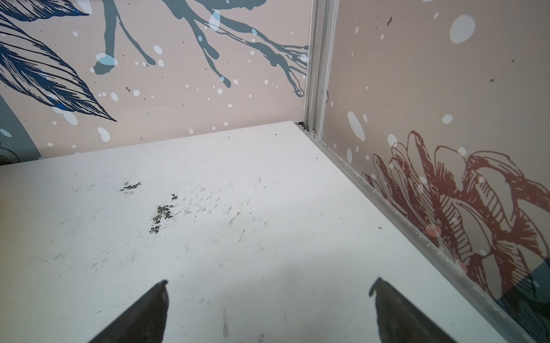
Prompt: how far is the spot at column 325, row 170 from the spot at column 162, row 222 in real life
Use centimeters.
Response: About 25.6 cm.

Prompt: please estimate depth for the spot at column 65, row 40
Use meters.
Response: About 0.334 m.

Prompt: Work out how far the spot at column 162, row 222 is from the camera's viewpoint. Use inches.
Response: About 10.5 in.

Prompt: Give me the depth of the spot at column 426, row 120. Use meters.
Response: About 0.265 m.

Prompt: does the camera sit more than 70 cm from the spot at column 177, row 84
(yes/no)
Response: No.

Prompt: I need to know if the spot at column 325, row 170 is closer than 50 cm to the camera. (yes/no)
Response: Yes.

